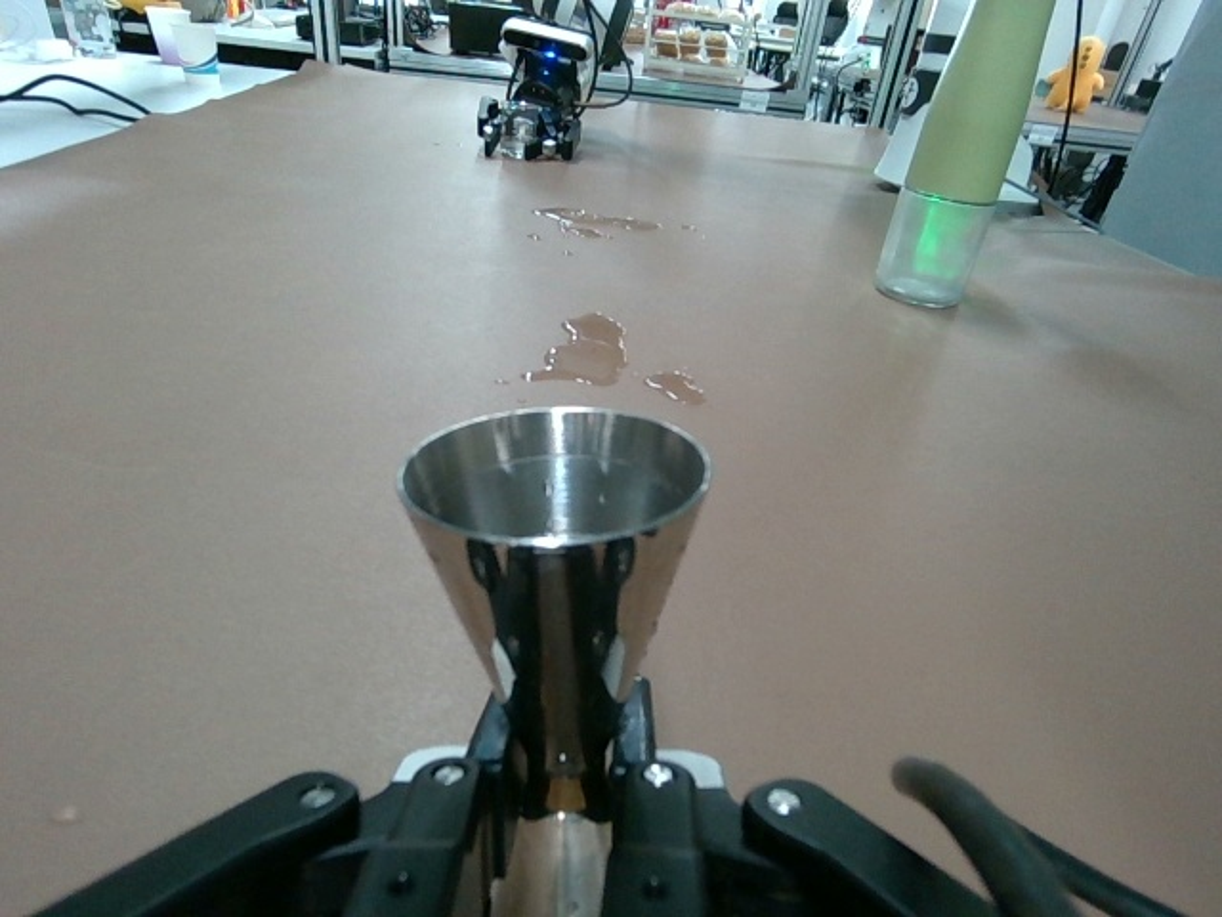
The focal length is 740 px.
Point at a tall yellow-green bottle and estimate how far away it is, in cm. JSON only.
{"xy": [982, 96], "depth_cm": 51.9}
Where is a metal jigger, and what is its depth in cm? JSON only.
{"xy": [554, 514], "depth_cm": 13.7}
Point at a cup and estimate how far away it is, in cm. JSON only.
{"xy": [193, 37], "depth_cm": 119.9}
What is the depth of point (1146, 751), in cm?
23.6
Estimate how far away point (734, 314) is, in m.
0.535
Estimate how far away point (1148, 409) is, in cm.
46.7
